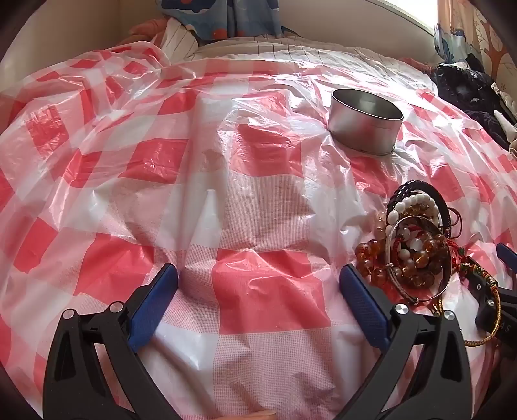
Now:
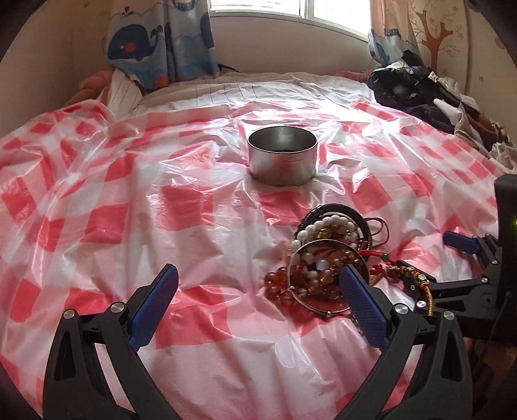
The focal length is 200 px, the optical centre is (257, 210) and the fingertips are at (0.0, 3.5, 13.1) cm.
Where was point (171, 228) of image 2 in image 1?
[250, 173]
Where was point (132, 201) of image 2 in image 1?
[195, 136]
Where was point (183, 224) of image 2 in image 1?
[266, 170]
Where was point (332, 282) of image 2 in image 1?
[425, 266]
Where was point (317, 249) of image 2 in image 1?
[410, 226]
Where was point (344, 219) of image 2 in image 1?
[432, 200]
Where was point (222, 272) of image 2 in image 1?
[312, 236]
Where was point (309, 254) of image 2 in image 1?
[406, 229]
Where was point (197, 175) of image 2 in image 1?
[277, 120]
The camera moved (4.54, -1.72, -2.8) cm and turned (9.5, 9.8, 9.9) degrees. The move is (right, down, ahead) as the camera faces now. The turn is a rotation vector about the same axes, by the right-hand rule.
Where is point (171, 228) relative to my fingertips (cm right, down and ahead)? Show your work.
Match in image 1: (250, 173)
Lens distortion: too large to triangulate
Estimated depth ≈ 17.0 cm
Right of the camera ≈ -7.8 cm
Down from the camera ≈ 1.7 cm
From the fingertips = (right, down, depth) - fingertips = (-7.8, 1.7, 17.0) - (0.0, 3.5, 13.1) = (-7.8, -1.8, 3.9) cm
Would closing now pinch that exact spot? no
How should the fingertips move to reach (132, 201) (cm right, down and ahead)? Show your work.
Match in image 1: (195, 136)
Lens distortion: too large to triangulate
Estimated depth ≈ 19.5 cm
Right of the camera ≈ -14.2 cm
Down from the camera ≈ -1.0 cm
From the fingertips = (right, down, depth) - fingertips = (-14.2, -1.0, 19.5) - (0.0, 3.5, 13.1) = (-14.2, -4.5, 6.4) cm
Would closing now pinch that exact spot? no
